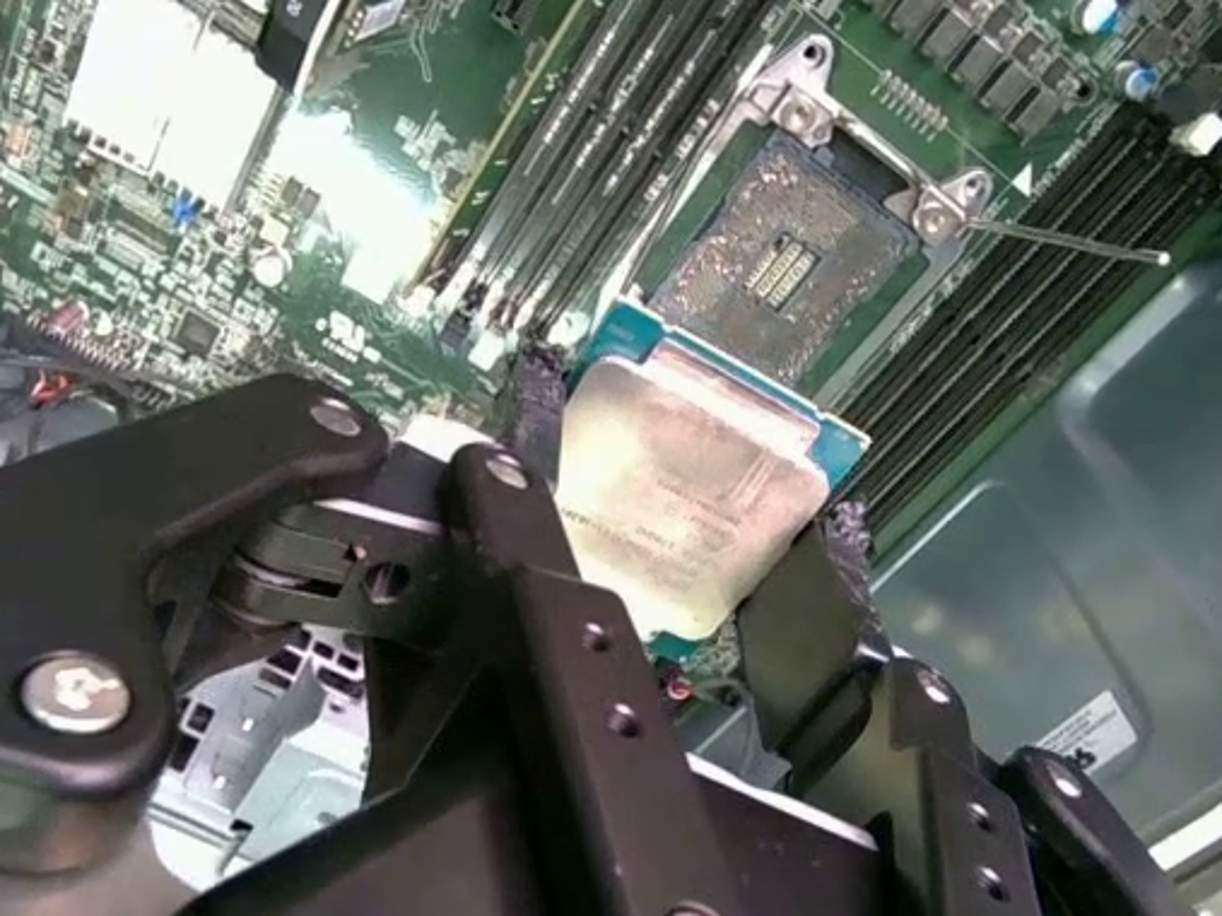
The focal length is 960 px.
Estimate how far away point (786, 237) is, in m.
0.260
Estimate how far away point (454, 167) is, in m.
0.256
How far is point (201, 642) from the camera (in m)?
0.095
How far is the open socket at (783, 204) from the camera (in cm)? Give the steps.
Physical span: about 7.6 cm
Edges: (701, 146), (922, 301)
Span in the image = sqrt((922 - 701)^2 + (301 - 146)^2) = 270 px
Distance from the camera = focal length * physical span / span in the image = 960 * 7.6 / 270 = 27.0 cm
